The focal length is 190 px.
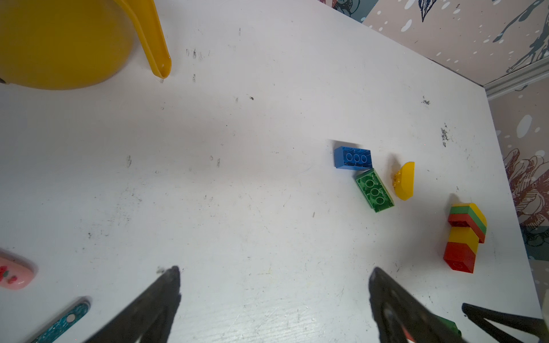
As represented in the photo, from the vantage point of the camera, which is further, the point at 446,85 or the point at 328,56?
the point at 446,85

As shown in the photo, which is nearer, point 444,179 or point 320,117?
point 320,117

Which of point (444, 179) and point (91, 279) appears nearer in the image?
point (91, 279)

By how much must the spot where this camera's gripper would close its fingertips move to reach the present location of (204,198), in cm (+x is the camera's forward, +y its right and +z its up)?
(14.5, -8.5, 1.4)

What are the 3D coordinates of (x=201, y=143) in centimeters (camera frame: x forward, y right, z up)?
(25.4, -9.4, 3.0)

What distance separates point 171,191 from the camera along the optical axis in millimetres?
229

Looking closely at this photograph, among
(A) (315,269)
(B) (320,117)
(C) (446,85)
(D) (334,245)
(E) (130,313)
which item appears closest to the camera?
(E) (130,313)

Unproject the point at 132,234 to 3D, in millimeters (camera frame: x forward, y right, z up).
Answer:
(206, -151, -67)

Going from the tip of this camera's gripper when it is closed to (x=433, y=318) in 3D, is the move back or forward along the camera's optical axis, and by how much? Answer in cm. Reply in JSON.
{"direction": "back", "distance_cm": 3.1}

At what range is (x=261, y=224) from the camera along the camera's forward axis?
0.858 ft

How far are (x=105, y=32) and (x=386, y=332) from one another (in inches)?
11.43

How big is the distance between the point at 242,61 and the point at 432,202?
0.461 metres

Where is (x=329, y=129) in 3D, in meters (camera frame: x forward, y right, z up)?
(0.345, 0.101, 0.065)

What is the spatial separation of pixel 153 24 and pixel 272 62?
18.9 centimetres

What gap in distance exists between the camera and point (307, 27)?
1.243 ft

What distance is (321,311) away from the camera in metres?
0.267

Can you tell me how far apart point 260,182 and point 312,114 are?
0.495ft

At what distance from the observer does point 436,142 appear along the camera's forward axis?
0.464m

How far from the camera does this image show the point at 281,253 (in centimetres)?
26.3

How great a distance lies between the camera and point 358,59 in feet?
1.372

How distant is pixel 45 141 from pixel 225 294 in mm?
243

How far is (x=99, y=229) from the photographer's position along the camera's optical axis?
7.75 inches

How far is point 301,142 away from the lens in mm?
315

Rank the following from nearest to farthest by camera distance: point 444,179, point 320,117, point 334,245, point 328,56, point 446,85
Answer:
point 334,245
point 320,117
point 328,56
point 444,179
point 446,85

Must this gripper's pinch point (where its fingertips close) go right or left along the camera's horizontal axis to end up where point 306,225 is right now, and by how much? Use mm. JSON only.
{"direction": "right", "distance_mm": 50}

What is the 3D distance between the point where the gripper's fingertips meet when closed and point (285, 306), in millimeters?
196

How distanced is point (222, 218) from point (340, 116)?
26.9 centimetres
